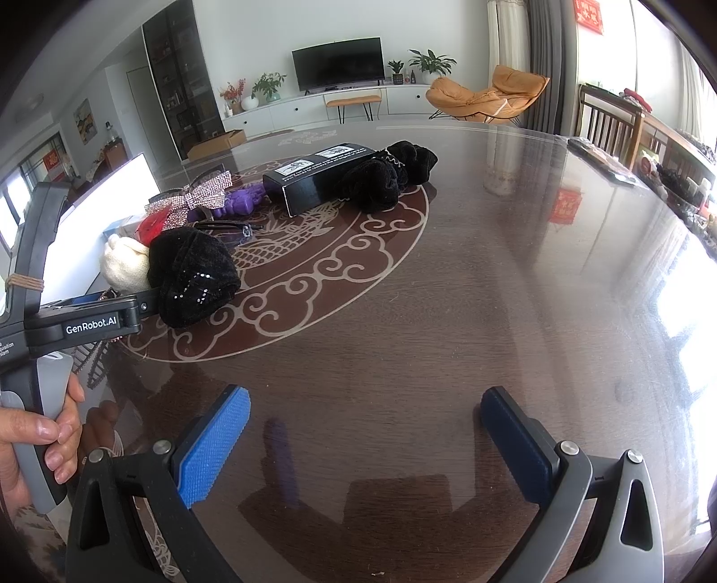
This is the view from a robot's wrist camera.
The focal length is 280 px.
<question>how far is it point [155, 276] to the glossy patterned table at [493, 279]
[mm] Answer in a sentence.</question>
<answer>The segment joining point [155, 276] and the glossy patterned table at [493, 279] has a length of 235 millimeters.</answer>
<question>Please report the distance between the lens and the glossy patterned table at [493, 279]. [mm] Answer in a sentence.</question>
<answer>Measured from the camera, the glossy patterned table at [493, 279] is 178 millimeters away.</answer>
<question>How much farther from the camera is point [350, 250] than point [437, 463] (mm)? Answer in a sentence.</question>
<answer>The depth of point [350, 250] exceeds that of point [437, 463] by 104 millimeters.</answer>
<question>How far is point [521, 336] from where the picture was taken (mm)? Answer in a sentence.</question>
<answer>Point [521, 336] has a depth from the camera of 147 millimeters.</answer>
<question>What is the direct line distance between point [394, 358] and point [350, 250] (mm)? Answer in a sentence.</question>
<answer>Measured in 3D, the distance from point [394, 358] to point [350, 250] is 101 millimeters.</answer>
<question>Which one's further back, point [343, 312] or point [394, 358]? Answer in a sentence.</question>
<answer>In terms of distance to the camera, between point [343, 312] and point [394, 358] the larger belongs to point [343, 312].</answer>
